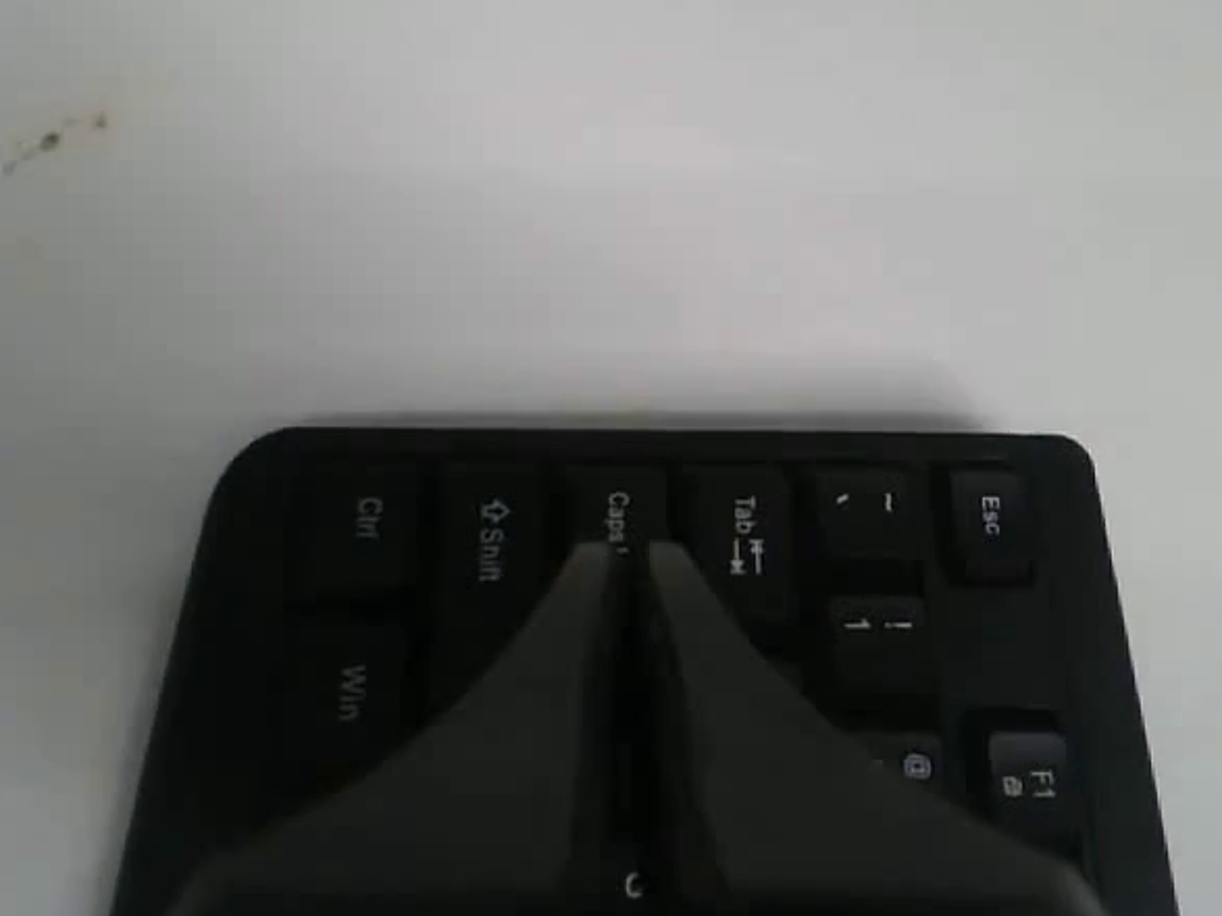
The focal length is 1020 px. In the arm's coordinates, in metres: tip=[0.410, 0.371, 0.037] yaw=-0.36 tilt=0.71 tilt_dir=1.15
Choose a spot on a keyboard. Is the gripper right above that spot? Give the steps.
Keyboard: at (912, 554)
Where the gripper would land: (604, 694)
Error right in the picture ≈ 0.045 m
Error up in the picture ≈ 0.020 m
Picture right, in the arm's axes = (cos(yaw), sin(yaw)) = (cos(-0.36), sin(-0.36)) = (0.936, -0.352)
Picture up, in the arm's axes = (-sin(yaw), cos(yaw)) = (0.352, 0.936)
Move = error right × picture right + error up × picture up = 0.045 × (0.936, -0.352) + 0.020 × (0.352, 0.936) = (0.049, 0.003) m
New position = tip + move = (0.410, 0.371) + (0.049, 0.003) = (0.459, 0.374) m
Distance to move = √(0.049² + 0.003²) = 0.049 m
Lined up (within 0.02 m)? 0.049 ≥ 0.02, so no
